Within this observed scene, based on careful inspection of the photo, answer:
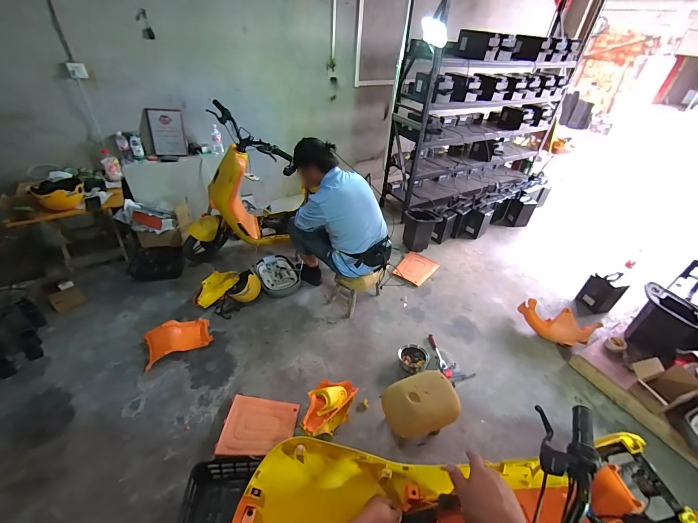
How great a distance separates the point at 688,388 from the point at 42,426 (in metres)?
3.071

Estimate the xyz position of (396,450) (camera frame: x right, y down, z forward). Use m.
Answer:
(0.229, 0.900, 1.495)

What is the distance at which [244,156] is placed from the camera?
1.886 m

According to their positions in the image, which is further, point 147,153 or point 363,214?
point 147,153

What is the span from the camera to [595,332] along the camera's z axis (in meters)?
2.041

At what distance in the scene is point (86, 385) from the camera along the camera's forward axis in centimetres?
157.1

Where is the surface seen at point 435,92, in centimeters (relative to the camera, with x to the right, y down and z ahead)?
(65.1, -126.8, 234.3)

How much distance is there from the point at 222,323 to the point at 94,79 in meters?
1.679

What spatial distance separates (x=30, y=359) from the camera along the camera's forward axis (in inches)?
67.77

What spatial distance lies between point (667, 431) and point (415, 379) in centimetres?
133.2

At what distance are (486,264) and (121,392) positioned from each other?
254.4 centimetres

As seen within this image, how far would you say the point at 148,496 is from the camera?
1.251 meters

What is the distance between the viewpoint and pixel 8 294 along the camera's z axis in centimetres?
192.6

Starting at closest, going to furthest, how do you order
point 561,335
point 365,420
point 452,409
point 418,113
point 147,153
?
point 452,409, point 365,420, point 561,335, point 147,153, point 418,113

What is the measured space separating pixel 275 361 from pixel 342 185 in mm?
1037

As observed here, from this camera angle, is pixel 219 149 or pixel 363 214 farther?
pixel 219 149

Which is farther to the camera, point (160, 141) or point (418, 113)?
point (418, 113)

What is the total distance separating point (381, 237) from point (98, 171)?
1928mm

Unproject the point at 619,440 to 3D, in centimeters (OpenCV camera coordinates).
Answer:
(84.4, 55.9, 96.4)

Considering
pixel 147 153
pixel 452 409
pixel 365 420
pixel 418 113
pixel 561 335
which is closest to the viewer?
pixel 452 409

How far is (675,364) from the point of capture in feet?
5.512

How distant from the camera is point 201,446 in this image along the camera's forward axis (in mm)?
1417

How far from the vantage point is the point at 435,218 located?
2433 mm
